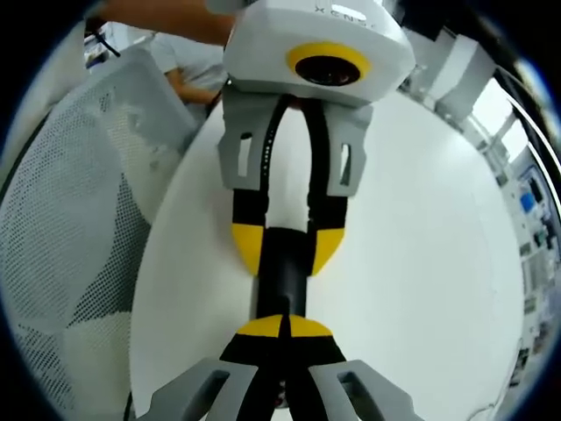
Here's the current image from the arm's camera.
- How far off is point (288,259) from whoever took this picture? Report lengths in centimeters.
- Maybe 14.4 centimeters.
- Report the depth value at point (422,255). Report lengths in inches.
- It's roughly 6.9 inches from the lens.
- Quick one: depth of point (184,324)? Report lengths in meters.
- It's about 0.120 meters away.
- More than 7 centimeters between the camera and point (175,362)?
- yep
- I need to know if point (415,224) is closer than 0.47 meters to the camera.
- yep
